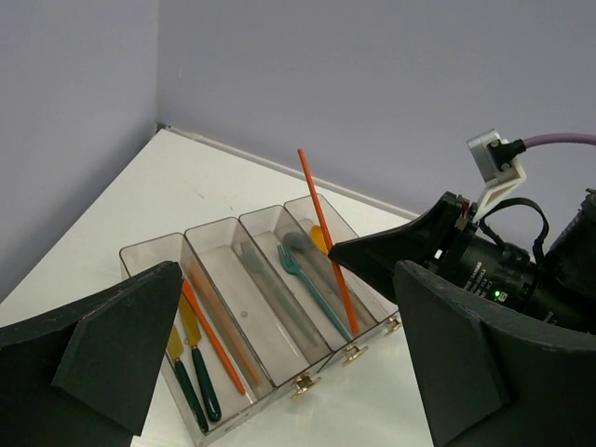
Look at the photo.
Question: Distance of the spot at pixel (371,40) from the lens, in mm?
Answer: Roughly 540 millimetres.

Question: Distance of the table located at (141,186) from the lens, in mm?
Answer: Roughly 562 millimetres.

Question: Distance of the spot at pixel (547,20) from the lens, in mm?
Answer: Roughly 484 millimetres.

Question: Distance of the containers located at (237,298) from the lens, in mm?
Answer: Roughly 486 millimetres.

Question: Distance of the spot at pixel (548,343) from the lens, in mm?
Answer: Roughly 63 millimetres.

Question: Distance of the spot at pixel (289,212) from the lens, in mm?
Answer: Roughly 540 millimetres.

